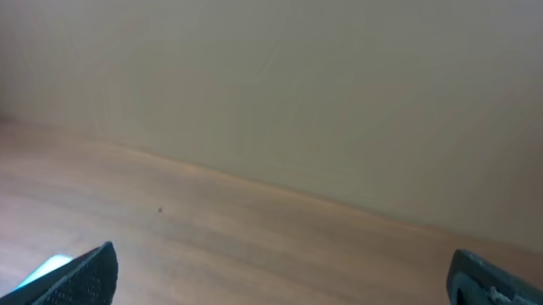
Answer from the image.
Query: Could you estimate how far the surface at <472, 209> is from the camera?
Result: 591 mm
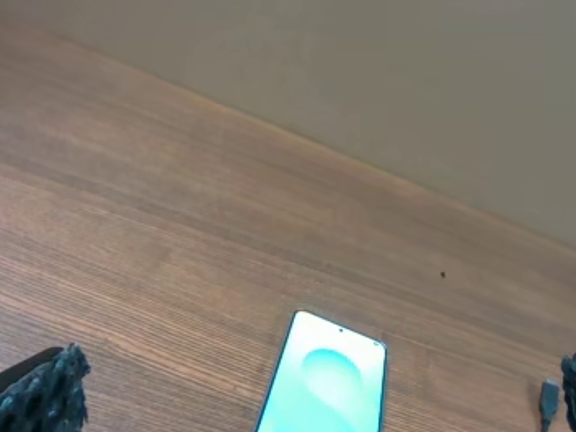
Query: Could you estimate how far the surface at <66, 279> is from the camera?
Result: 334 mm
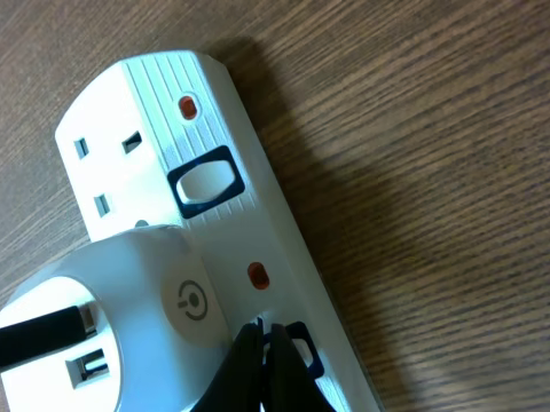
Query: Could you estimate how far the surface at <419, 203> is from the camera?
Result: 104 mm
